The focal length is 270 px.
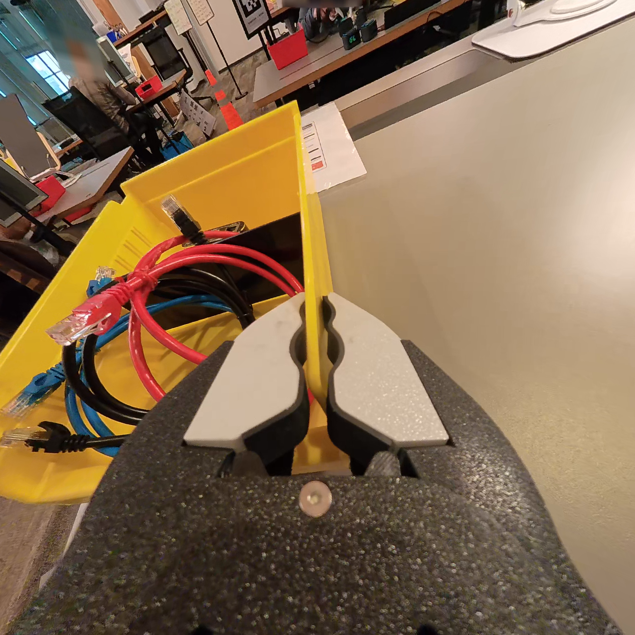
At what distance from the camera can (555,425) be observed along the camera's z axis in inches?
5.50

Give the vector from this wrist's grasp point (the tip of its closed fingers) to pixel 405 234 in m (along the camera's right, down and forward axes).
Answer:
(0.083, -0.068, 0.108)

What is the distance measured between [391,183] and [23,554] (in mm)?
2064

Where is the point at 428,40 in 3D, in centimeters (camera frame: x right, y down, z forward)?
(52.7, -131.7, 126.5)

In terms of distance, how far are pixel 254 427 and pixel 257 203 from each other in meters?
0.30

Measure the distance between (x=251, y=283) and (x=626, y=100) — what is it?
38.6 centimetres

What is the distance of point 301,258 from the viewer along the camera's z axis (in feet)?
0.72

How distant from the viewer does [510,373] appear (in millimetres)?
160

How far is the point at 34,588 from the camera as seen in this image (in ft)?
3.59

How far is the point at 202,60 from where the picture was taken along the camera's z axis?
4228 mm

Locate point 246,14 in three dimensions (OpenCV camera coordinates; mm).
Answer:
(-512, -2195, 1931)

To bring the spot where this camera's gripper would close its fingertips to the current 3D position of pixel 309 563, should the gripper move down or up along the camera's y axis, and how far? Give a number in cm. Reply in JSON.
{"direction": "down", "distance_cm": 4.9}

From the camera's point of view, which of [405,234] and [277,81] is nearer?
[405,234]

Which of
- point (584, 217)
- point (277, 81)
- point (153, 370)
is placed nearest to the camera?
point (584, 217)

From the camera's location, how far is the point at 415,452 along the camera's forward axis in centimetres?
6.1

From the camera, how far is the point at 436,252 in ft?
0.75

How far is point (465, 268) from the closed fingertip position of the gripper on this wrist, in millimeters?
137

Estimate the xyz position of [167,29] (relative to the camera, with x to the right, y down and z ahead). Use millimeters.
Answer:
(-2319, -4446, 4119)

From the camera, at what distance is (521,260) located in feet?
0.65

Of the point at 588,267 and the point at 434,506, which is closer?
the point at 434,506

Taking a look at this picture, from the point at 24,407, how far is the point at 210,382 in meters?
0.17

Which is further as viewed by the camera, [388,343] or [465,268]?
[465,268]

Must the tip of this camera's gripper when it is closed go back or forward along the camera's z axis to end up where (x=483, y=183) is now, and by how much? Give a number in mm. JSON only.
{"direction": "forward", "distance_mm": 110}

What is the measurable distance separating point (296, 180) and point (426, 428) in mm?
300

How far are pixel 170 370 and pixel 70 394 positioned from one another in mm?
69

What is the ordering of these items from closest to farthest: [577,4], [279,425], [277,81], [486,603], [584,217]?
1. [486,603]
2. [279,425]
3. [584,217]
4. [577,4]
5. [277,81]

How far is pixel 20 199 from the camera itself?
1.25 meters
